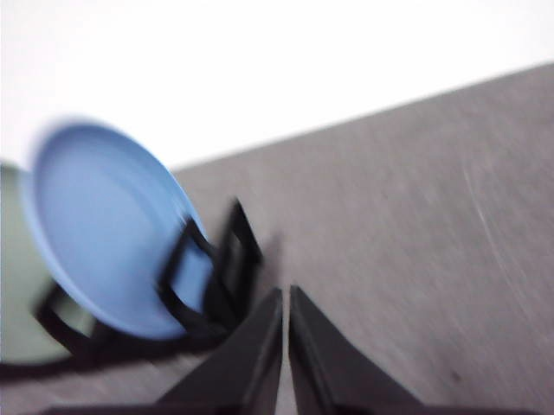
Ignoring left-right and up-down, how far ahead of the fingers along the approach axis is the blue plate at (109,228) in m?
0.213
left or right to line up w/ the blue plate at (109,228)?
left
